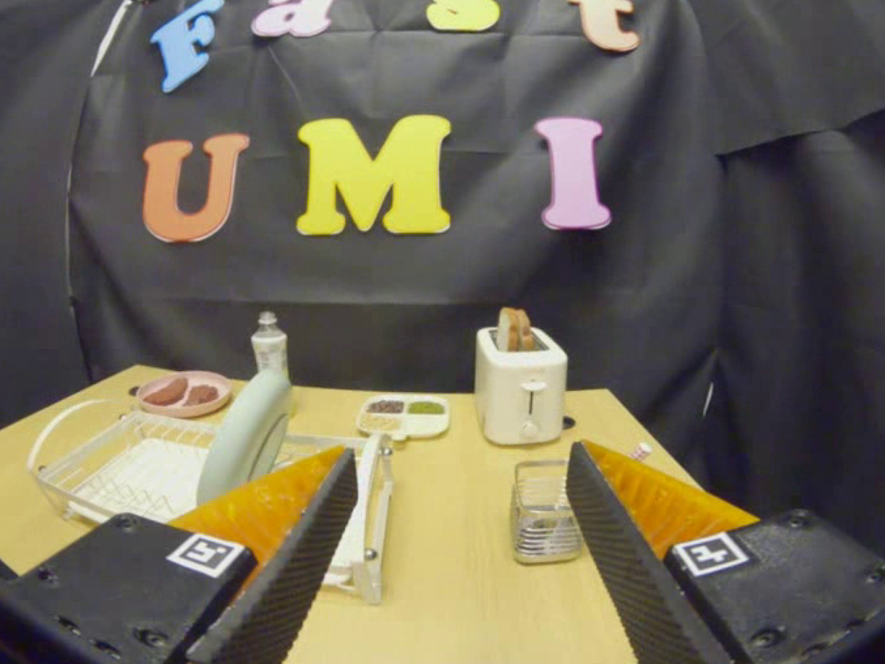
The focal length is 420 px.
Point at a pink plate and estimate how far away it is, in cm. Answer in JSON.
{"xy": [203, 378], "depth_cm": 73.7}
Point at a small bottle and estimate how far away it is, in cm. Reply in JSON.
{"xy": [267, 339], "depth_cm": 64.2}
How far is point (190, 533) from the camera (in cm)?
6.1
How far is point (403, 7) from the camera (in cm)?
81.2
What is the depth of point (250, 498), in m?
0.092
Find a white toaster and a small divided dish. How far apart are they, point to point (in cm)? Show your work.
White toaster: at (517, 375), depth ≈ 59.5 cm
Small divided dish: at (400, 415), depth ≈ 68.8 cm
Offset across the image ≈ 21.4 cm
Depth offset = 68.8 − 59.5 = 9.3 cm
Straight-line distance = √(offset across the image² + depth offset²) = √(21.4² + 9.3²) = 23.3 cm
